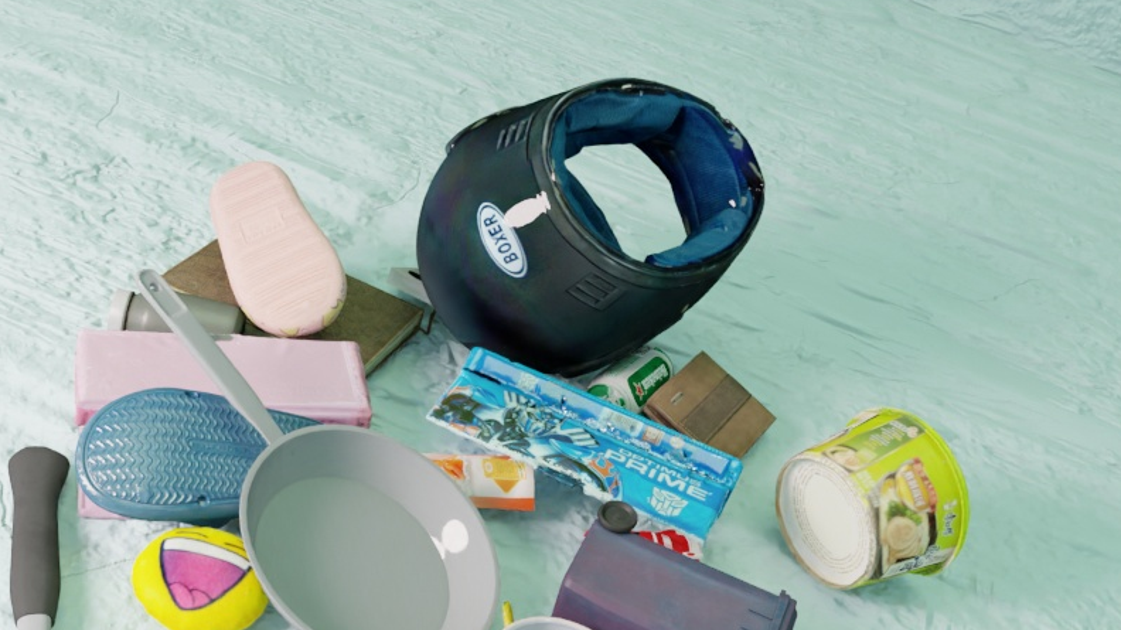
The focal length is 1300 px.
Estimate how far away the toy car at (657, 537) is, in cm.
104.5
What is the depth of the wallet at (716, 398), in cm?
119.7
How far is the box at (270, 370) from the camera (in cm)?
101.8
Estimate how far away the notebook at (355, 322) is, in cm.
120.7
